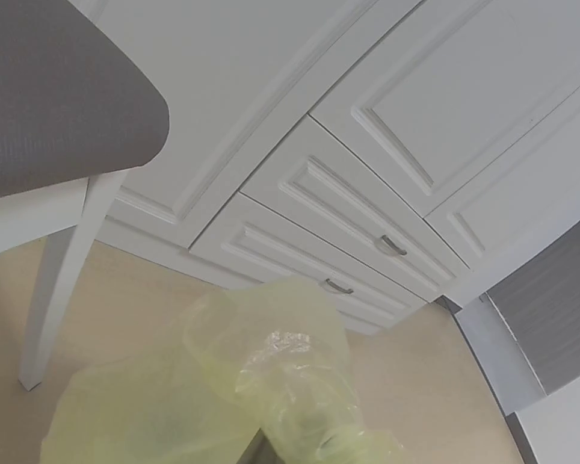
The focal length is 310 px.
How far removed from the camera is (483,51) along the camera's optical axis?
44.5 centimetres

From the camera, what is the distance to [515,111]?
1.761 feet

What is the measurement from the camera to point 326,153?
0.54m

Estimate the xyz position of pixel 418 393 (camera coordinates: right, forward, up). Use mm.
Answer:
(517, 1092, -643)

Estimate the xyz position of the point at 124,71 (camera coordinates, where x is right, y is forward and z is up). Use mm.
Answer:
(-94, 157, 93)

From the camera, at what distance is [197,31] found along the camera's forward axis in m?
0.37

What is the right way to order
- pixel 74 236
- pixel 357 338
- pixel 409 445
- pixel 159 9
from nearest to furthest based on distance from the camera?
pixel 74 236 → pixel 159 9 → pixel 409 445 → pixel 357 338

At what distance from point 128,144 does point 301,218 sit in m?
0.51

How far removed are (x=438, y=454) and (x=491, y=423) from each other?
963 millimetres

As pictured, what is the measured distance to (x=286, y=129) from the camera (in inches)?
19.62

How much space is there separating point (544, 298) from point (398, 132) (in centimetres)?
633.2

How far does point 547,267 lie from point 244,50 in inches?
263.38

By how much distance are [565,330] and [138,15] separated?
6.83m

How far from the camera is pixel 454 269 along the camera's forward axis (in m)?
0.90

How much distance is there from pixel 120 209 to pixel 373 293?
700mm

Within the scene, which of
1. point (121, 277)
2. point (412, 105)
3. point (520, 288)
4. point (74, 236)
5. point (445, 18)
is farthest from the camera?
point (520, 288)

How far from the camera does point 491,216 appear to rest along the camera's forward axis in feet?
2.48

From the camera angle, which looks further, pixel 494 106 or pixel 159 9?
pixel 494 106

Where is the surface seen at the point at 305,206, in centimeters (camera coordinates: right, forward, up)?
(3.1, 61.9, 5.0)

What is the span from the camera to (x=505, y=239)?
84.6cm

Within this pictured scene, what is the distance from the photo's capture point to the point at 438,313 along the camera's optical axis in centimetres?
209.5

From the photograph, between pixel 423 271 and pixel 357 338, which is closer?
pixel 423 271

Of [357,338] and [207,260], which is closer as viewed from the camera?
[207,260]
